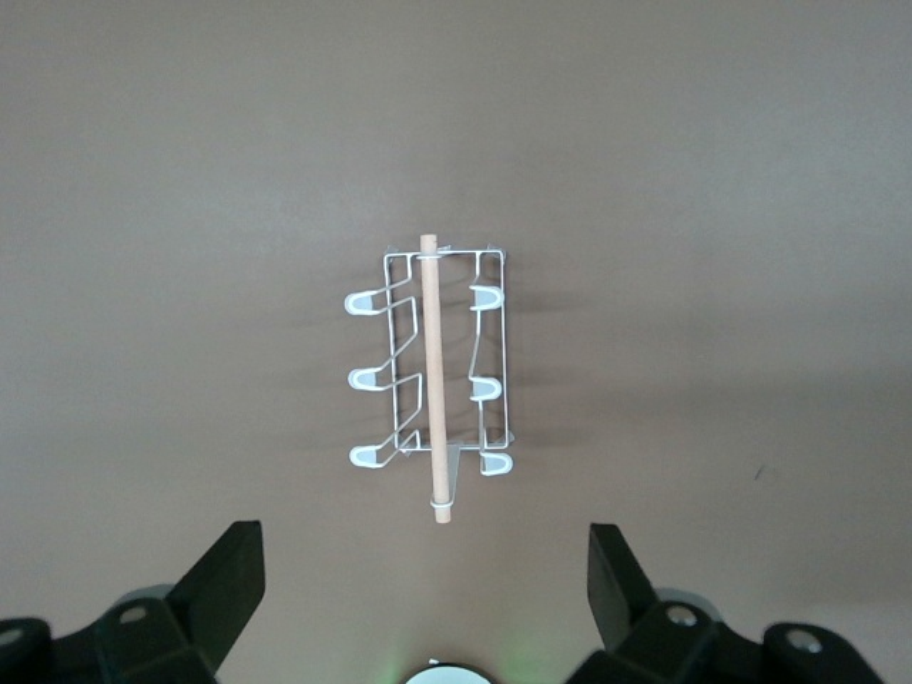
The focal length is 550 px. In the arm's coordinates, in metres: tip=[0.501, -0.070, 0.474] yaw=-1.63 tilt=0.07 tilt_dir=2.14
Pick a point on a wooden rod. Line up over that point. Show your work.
Wooden rod: pixel (429, 241)
Going straight down, the gripper lands at: (473, 349)
Offset right in the image ≈ -0.028 m
Offset up in the image ≈ 0.112 m
Image right, in the arm's axes = (cos(yaw), sin(yaw)) = (cos(-1.63), sin(-1.63)) = (-0.059, -0.998)
Image up, in the arm's axes = (-sin(yaw), cos(yaw)) = (0.998, -0.059)
Move = offset right × image right + offset up × image up = -0.028 × (-0.059, -0.998) + 0.112 × (0.998, -0.059) = (0.113, 0.021) m
Target = tip + move = (0.501, -0.070) + (0.113, 0.021) = (0.614, -0.049) m
Length of the move = √(0.113² + 0.021²) = 0.115 m
Already lined up (within 0.02 m)? 0.115 ≥ 0.02, so no
